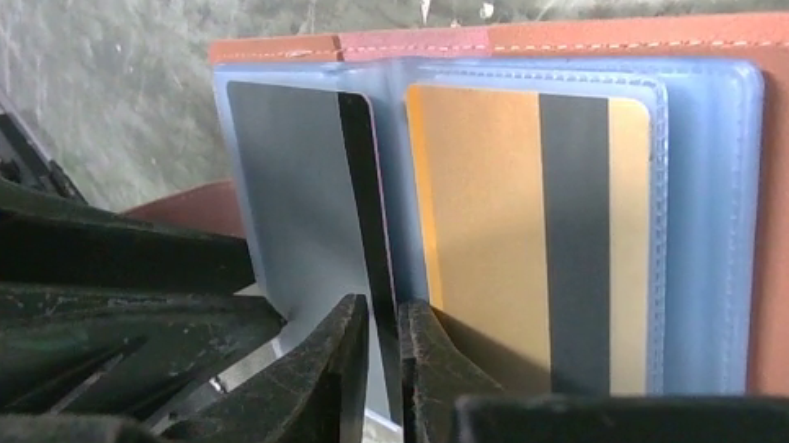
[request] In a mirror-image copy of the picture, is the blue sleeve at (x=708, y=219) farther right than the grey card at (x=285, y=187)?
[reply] no
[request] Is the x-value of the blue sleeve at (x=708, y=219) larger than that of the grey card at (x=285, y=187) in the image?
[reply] yes
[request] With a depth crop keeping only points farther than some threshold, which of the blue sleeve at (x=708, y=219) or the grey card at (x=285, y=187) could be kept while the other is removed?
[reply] the grey card
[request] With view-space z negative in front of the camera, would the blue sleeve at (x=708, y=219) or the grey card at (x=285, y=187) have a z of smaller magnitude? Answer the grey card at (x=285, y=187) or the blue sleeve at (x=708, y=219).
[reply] the blue sleeve
